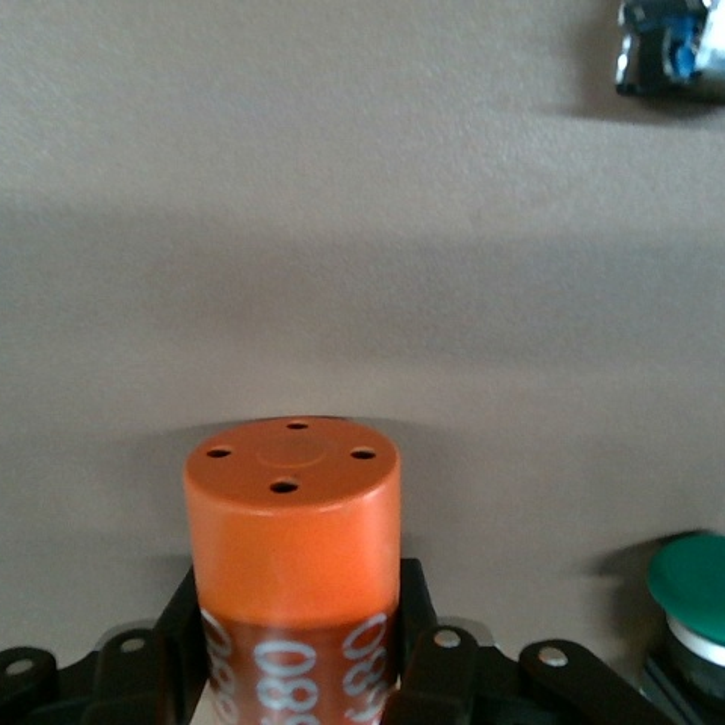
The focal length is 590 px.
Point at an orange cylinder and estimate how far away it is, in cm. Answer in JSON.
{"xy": [290, 497], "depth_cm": 10.7}
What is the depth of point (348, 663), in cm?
11.6
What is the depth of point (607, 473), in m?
0.160
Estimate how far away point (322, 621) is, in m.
0.111
